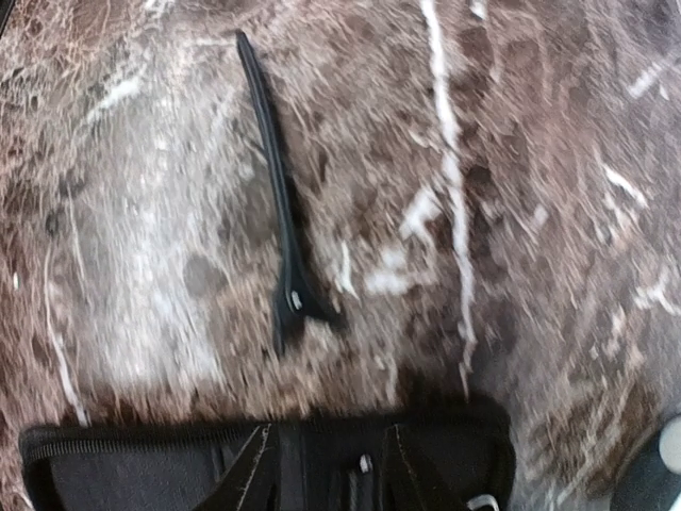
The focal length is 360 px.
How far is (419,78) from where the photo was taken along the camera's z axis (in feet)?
0.41

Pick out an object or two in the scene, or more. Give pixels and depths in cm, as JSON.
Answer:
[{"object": "thin black clip", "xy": [279, 202], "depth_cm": 12.4}]

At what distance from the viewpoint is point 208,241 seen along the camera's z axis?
123 mm

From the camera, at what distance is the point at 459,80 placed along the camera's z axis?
0.13 meters

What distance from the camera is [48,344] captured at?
0.12m

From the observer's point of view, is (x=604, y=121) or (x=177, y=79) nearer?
(x=177, y=79)

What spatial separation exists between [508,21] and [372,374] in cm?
16.4

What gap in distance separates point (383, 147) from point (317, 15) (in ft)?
0.19

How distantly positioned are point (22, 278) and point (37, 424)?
0.07m

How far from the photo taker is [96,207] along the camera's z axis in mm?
117

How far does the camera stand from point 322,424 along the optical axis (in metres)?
0.13

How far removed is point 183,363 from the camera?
126mm

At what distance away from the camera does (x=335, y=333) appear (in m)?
0.13

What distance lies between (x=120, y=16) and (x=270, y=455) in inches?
6.54

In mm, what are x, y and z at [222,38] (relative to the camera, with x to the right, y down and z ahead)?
(-40, -81, 116)

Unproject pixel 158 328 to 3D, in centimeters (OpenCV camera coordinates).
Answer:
(-6.4, 2.7, 12.4)
